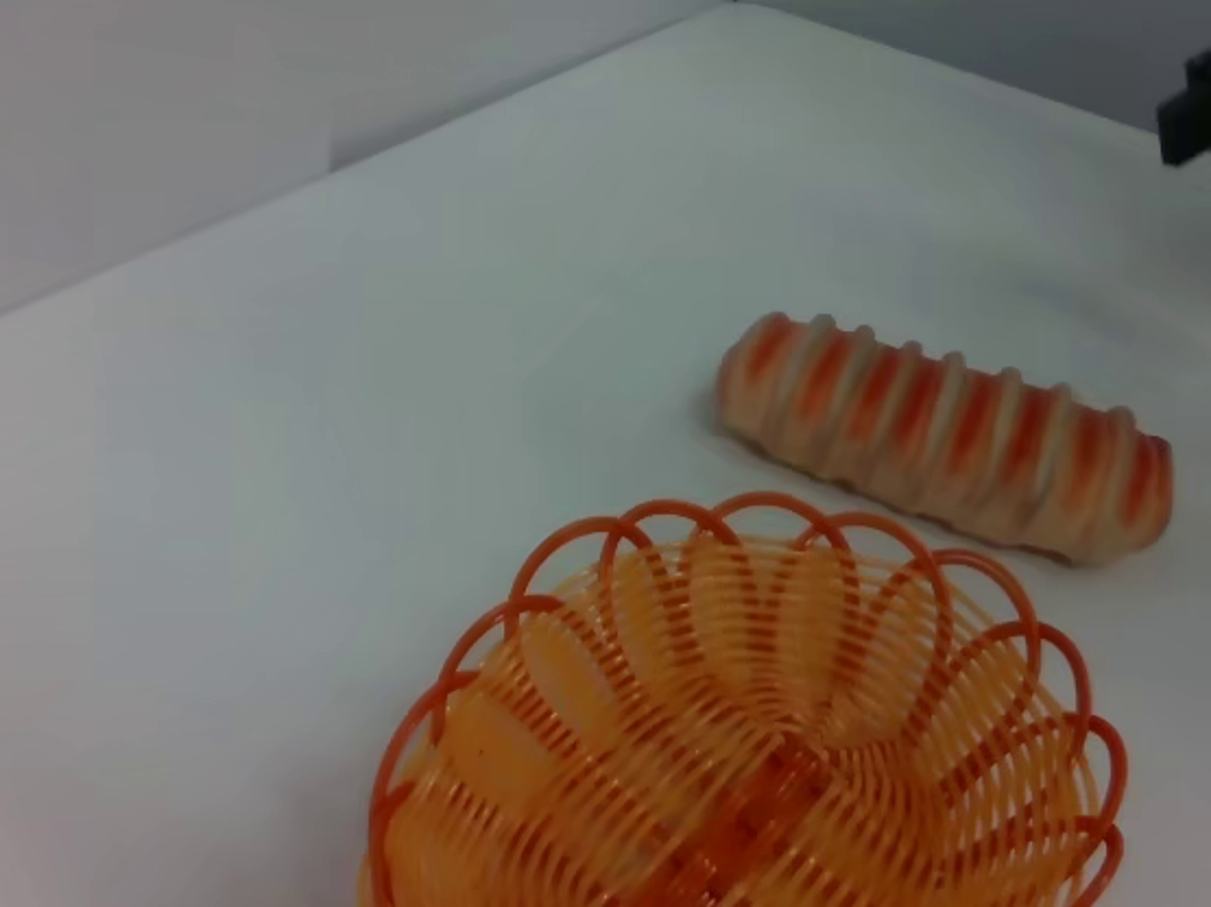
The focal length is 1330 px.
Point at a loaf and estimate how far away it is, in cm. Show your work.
Location: (996, 456)
Endpoints: (721, 370), (1170, 507)
Size in pixels = √((1170 − 721)² + (507 − 370)²) = 469 px
Real size ≈ 13.7 cm
Distance from the camera = focal length × real size ÷ size in pixels = 1330 × 13.7 ÷ 469 = 38.9 cm
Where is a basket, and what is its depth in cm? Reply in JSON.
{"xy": [742, 779], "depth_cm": 30.9}
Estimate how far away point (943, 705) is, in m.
0.322
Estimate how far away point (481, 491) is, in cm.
39.8
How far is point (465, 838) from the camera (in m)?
0.278
